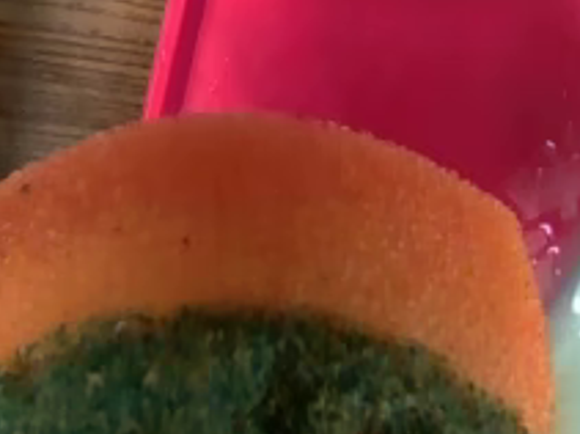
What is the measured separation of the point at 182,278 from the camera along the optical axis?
74 millimetres

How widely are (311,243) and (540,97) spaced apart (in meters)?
0.203

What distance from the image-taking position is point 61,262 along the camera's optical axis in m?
0.078

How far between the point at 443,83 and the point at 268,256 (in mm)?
184

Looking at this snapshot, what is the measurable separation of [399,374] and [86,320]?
1.05 inches

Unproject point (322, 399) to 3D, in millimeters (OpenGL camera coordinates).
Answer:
(3, -15, -74)

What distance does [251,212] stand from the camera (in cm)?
7.7

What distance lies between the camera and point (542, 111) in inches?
10.44

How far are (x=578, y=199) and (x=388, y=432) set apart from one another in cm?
22.4

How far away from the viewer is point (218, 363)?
0.073m

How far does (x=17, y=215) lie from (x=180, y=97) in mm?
142

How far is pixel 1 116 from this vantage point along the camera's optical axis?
0.688ft

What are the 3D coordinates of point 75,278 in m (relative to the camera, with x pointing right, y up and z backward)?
(-0.019, -0.005, -0.077)

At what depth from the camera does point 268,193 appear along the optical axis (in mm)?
78

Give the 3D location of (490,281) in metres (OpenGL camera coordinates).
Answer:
(0.019, -0.006, -0.086)

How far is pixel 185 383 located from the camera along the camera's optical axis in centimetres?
7.4

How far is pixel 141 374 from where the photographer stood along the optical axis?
0.242ft
